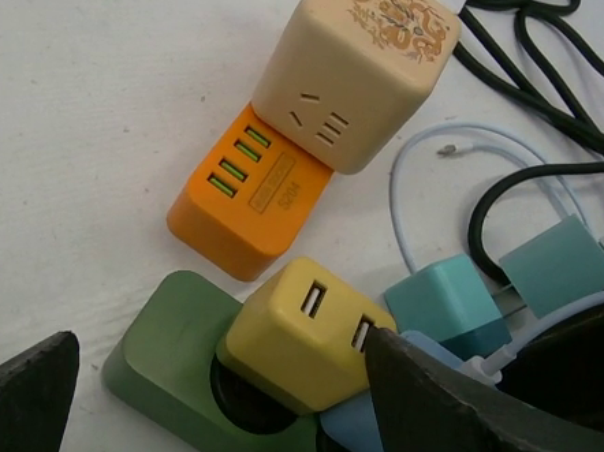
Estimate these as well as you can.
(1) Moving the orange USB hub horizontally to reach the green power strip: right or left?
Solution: left
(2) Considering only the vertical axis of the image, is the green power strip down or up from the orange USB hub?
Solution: down
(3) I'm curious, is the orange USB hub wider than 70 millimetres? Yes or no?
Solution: no
